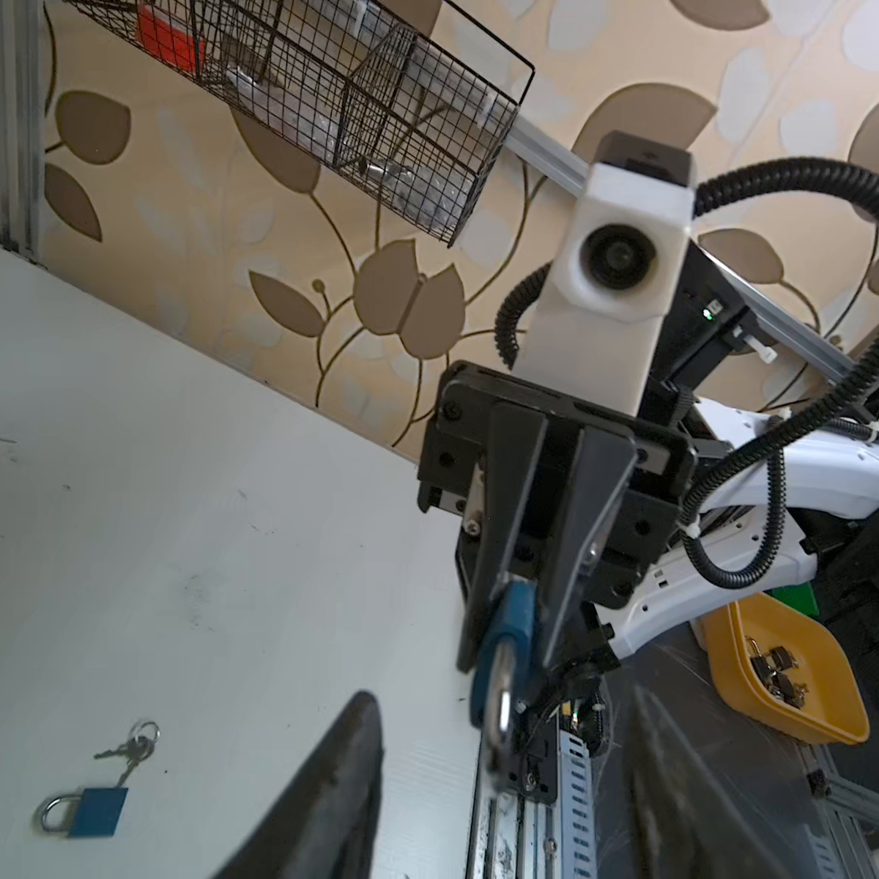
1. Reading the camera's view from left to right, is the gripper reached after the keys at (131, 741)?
yes
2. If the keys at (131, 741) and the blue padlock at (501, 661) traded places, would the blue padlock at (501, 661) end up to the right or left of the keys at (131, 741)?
left
